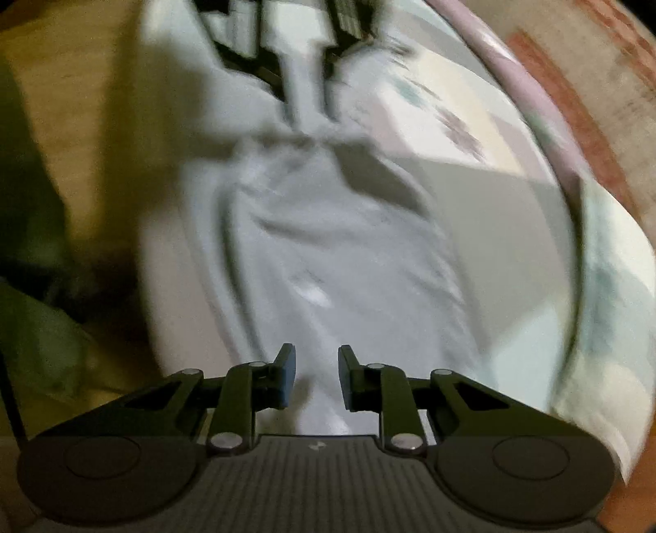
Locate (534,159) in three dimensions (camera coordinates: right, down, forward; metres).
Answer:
(0.537, -0.318, 0.589)

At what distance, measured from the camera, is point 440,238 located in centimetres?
29.5

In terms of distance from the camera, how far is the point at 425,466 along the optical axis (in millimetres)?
48

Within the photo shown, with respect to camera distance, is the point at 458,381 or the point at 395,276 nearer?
the point at 458,381

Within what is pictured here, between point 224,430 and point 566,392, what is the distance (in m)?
0.477

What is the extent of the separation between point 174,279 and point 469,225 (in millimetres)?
323

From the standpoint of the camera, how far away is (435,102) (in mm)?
408

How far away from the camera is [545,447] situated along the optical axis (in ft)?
0.148

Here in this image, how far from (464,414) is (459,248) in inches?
11.24

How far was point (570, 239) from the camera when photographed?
557 millimetres

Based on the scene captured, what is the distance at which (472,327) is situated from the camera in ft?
0.948

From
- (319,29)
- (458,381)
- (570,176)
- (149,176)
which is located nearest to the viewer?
(458,381)

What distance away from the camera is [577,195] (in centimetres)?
59.5

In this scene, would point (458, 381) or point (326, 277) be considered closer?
point (458, 381)

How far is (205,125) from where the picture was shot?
21.4 cm

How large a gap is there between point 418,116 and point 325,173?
22.0cm

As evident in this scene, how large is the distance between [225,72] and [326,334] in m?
0.266

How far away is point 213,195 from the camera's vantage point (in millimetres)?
203

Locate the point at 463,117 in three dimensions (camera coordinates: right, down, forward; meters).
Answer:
(0.250, -0.295, 0.440)

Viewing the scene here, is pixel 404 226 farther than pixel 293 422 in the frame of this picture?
Yes

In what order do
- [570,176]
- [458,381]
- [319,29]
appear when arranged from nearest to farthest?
[458,381], [319,29], [570,176]

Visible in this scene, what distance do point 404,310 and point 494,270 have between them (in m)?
0.176

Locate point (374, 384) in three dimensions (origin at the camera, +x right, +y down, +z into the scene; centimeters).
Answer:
(1.7, 3.3, 9.5)
